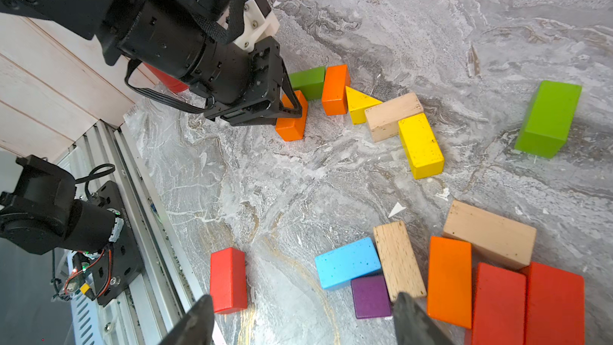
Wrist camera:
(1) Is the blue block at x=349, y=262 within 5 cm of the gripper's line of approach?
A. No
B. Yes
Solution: A.
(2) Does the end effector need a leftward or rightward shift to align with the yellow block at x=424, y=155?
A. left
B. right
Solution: B.
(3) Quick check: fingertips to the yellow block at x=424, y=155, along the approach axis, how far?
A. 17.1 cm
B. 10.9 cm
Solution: A.
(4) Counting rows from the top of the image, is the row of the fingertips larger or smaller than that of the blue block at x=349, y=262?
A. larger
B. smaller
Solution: A.
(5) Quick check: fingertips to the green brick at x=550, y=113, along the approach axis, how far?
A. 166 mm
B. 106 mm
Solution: A.
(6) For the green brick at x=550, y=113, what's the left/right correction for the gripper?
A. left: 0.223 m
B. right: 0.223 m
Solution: B.
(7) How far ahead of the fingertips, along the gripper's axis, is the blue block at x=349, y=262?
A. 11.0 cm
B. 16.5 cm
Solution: A.
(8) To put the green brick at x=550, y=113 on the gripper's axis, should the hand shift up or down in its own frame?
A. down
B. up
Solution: B.
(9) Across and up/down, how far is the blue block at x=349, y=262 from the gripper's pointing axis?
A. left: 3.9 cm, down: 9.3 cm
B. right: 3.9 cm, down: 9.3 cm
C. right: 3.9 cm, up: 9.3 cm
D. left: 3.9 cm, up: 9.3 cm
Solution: B.
